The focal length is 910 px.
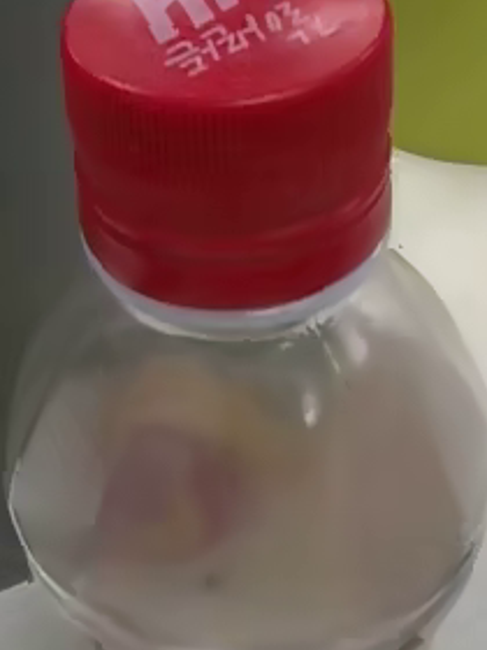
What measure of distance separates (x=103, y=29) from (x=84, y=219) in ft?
0.063

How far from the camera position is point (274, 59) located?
7.5 cm

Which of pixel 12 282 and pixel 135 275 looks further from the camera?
pixel 12 282

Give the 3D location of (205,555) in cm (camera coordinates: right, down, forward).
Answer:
(-0.4, 2.5, 10.1)

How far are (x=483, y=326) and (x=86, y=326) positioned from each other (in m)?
0.252

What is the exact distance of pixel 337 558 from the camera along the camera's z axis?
4.00 inches

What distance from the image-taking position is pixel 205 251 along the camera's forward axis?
82 millimetres

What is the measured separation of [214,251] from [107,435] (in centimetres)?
3.0

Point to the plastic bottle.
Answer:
(246, 486)

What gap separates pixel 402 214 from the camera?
0.378 meters

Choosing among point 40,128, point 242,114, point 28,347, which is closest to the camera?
point 242,114

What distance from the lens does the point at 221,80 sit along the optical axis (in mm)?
73

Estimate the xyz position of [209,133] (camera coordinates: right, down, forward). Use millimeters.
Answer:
(-3, -15, 73)

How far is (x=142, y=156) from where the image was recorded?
76mm

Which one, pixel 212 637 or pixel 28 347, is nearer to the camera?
pixel 212 637

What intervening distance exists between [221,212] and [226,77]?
0.037 feet

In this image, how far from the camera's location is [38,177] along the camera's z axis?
17.4 cm

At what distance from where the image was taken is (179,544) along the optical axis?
101mm
